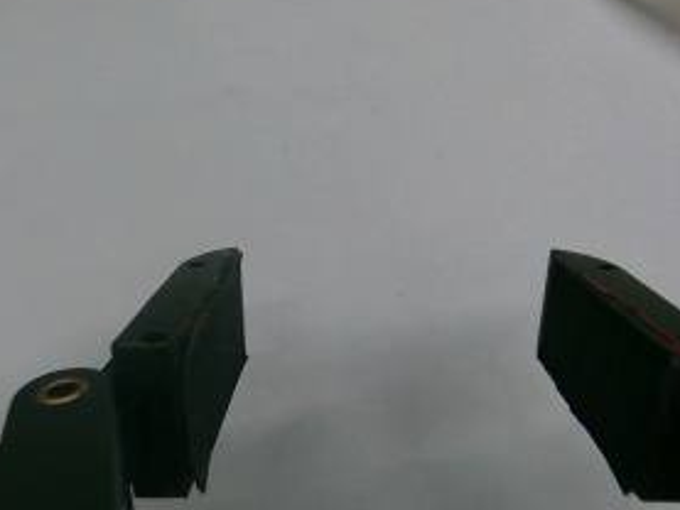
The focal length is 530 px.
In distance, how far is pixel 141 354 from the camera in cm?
6.7

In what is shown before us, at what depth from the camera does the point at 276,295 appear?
0.14 metres

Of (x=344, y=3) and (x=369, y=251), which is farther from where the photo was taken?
(x=344, y=3)

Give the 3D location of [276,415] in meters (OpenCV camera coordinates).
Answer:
(-0.015, 0.037, 0.123)

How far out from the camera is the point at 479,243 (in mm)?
160

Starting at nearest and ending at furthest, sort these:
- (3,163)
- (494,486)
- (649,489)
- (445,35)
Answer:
(649,489)
(494,486)
(3,163)
(445,35)

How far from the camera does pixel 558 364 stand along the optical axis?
0.09 meters

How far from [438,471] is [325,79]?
15.2 centimetres

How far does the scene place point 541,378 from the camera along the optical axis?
13.3 centimetres

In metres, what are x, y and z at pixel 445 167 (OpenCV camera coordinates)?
(0.036, -0.030, 0.181)

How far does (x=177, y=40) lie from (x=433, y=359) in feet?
0.56

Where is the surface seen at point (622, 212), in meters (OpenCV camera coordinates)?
(0.092, -0.014, 0.173)

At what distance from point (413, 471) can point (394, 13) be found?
20.6 cm

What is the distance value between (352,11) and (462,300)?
6.37 inches

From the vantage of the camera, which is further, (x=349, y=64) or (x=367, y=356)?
(x=349, y=64)

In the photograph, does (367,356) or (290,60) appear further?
(290,60)

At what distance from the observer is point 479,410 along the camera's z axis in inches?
4.98

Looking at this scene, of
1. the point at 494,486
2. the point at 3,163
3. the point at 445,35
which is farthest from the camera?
the point at 445,35

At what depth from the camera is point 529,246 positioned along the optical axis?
0.16 metres

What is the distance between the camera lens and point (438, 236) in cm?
16.1

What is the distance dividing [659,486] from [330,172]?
12.9 centimetres

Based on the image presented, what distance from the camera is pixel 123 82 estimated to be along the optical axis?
0.661 feet

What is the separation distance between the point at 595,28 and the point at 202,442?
0.26 meters
